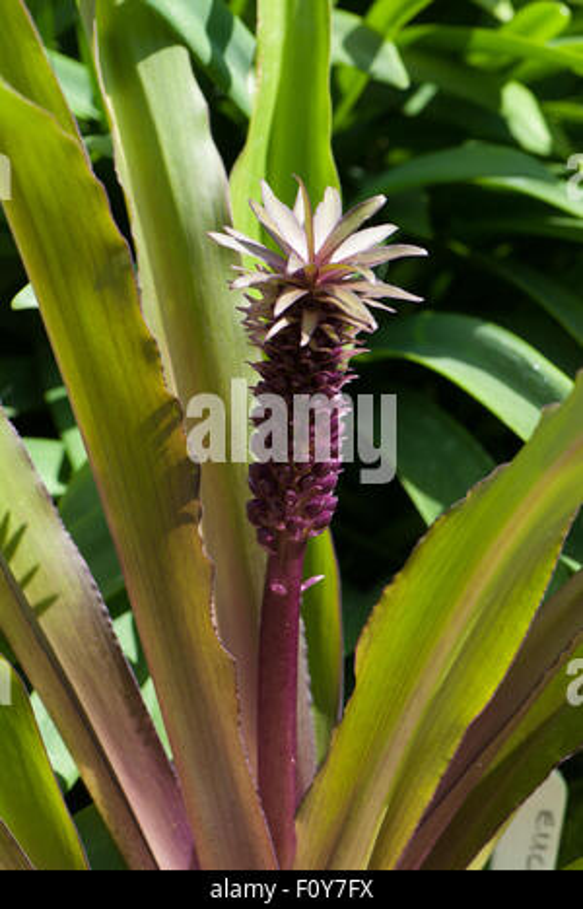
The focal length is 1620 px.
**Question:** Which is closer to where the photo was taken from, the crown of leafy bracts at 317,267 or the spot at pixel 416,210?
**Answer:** the crown of leafy bracts at 317,267

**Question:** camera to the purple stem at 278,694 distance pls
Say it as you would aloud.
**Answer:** sixty-eight centimetres

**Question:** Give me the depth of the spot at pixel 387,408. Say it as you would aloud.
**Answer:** ninety-three centimetres

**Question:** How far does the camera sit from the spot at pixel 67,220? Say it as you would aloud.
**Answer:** sixty-five centimetres

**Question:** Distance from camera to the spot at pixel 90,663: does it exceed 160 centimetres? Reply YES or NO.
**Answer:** NO

